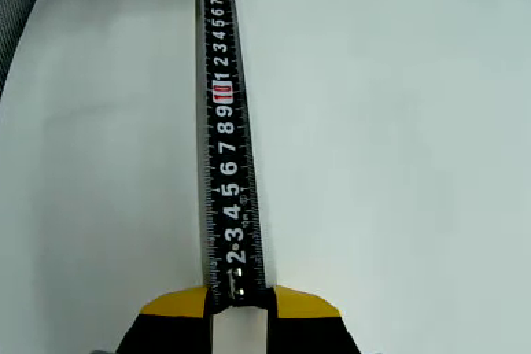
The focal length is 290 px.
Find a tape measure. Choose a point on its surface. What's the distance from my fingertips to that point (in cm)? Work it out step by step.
Where the fingertips would meet: at (250, 275), depth ≈ 12.5 cm
Tape measure: at (235, 264), depth ≈ 10.9 cm
Ahead = object depth − fingertip depth = 10.9 − 12.5 = -1.6 cm
Right of the fingertips ≈ -0.7 cm
Down from the fingertips ≈ -1.3 cm
Straight-line distance = √(ahead² + right² + down²) = √((-1.6)² + (-0.7)² + (-1.3)²) = 2.2 cm
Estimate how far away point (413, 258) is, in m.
0.129
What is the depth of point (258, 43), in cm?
17.3
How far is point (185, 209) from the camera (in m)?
0.139
